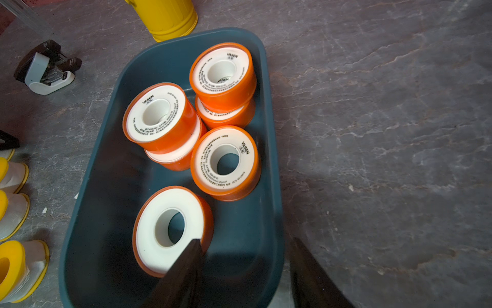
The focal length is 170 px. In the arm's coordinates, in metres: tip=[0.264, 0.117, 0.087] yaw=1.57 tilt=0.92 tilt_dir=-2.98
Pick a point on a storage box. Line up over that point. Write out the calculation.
Storage box: at (111, 173)
Going straight down, the gripper lands at: (260, 245)
Error right in the image ~ -0.136 m
Error up in the image ~ 0.057 m
Image right, in the arm's axes = (cos(yaw), sin(yaw)) = (cos(1.57), sin(1.57)) = (0.001, 1.000)
Image up, in the arm's axes = (-sin(yaw), cos(yaw)) = (-1.000, 0.001)
Move = error right * image right + error up * image up = -0.136 * (0.001, 1.000) + 0.057 * (-1.000, 0.001) = (-0.057, -0.136) m
New position = tip + move = (0.264, 0.117) + (-0.057, -0.136) = (0.207, -0.019) m
Distance to move = sqrt((-0.057)**2 + (-0.136)**2) = 0.147 m
Lined up before moving (within 0.02 m)? 0.147 >= 0.02, so no
